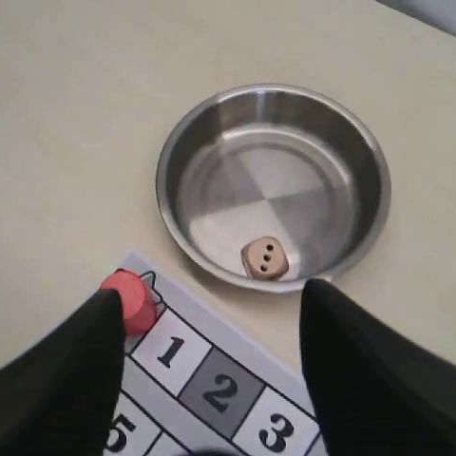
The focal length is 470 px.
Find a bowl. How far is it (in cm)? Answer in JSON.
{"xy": [273, 161], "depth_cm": 41.4}
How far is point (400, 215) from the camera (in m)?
0.389
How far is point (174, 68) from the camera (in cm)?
47.0
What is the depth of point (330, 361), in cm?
9.7
